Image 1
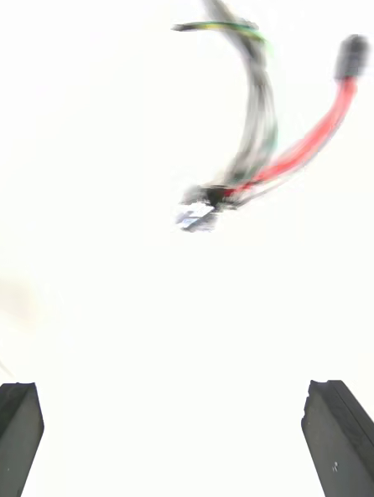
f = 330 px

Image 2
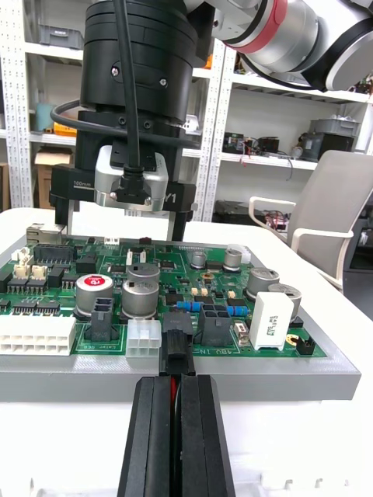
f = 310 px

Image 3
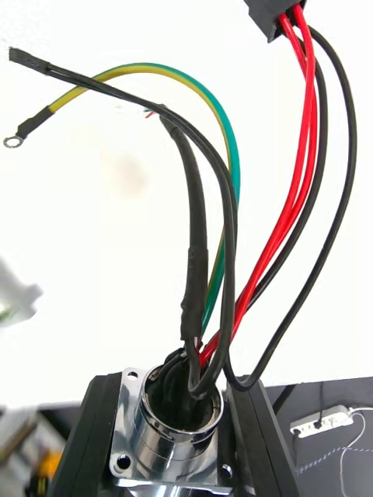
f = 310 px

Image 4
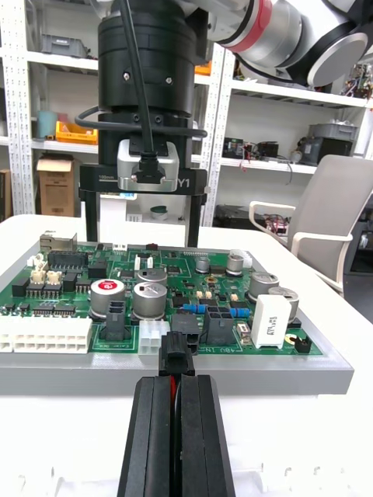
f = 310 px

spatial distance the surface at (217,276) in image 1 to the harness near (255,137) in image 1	5 inches
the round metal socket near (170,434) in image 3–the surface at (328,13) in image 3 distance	11 inches
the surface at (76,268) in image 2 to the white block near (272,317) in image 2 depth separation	2 inches
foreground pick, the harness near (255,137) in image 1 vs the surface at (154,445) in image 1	the harness near (255,137) in image 1
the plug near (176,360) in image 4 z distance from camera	5 inches
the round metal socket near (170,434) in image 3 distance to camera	3 inches
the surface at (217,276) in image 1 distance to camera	11 inches
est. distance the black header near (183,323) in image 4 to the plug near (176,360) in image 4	2 inches
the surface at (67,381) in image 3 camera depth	19 inches
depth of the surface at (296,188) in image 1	10 inches
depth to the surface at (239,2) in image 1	9 inches
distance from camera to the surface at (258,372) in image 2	5 inches
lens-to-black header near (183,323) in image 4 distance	6 inches
